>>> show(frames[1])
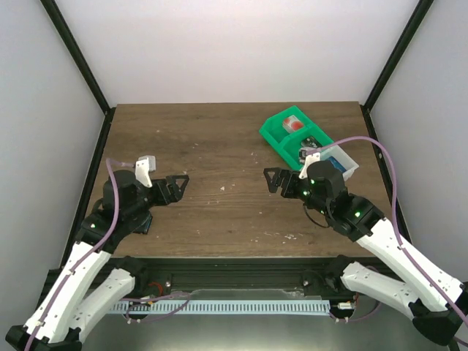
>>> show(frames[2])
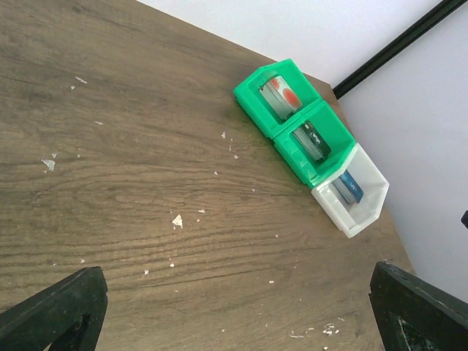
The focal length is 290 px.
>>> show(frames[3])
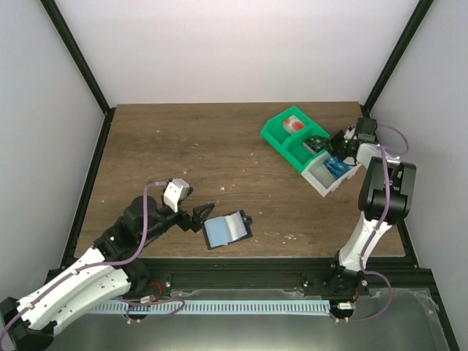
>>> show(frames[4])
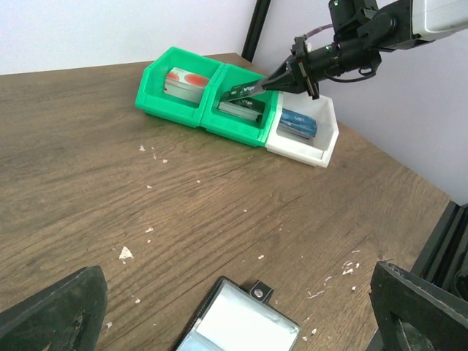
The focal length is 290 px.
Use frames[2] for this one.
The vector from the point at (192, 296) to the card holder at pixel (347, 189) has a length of 43.5 cm.
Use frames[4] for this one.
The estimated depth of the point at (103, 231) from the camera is 34.4 cm.
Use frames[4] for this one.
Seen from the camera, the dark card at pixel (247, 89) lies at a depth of 58.7 cm.
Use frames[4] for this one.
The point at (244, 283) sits 34.4 cm from the camera.
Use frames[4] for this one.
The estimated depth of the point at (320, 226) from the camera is 44.6 cm.
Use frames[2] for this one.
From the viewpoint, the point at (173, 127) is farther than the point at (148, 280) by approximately 12.8 cm.
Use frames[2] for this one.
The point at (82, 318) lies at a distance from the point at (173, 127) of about 39.3 cm.
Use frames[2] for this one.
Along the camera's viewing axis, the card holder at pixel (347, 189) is 63.6 cm out.
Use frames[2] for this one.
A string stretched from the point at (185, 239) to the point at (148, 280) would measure 7.0 cm.
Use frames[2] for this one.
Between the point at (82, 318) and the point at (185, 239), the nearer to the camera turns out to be the point at (82, 318).
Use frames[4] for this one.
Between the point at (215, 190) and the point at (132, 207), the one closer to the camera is the point at (132, 207).
